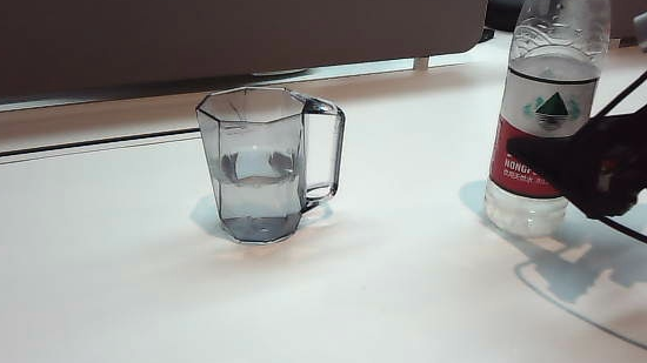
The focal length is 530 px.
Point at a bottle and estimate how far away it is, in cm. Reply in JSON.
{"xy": [559, 42], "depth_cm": 36.4}
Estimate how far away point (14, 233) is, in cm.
42.3
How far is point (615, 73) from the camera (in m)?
0.84
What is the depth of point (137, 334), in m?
0.33
